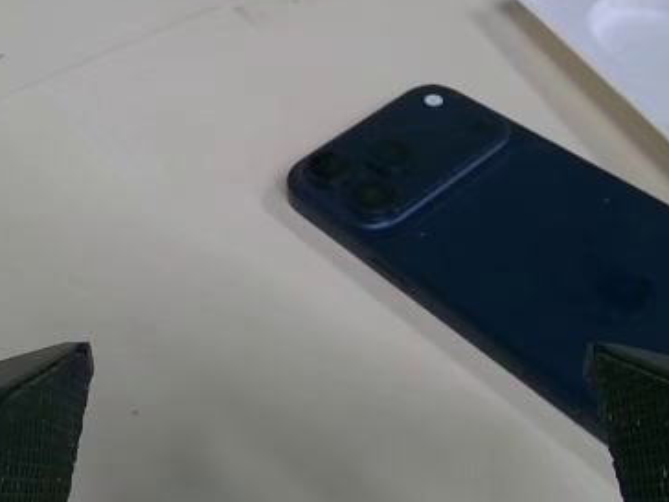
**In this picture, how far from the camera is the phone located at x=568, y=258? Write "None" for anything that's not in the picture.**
In camera coordinates, the phone located at x=568, y=258 has a depth of 8.0in.

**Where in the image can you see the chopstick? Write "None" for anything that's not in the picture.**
None

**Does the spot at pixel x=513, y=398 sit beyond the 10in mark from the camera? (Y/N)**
N

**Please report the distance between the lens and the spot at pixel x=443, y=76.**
The estimated depth of the spot at pixel x=443, y=76 from the camera is 10.8in.

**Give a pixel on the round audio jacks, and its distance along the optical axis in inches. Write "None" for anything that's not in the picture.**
None

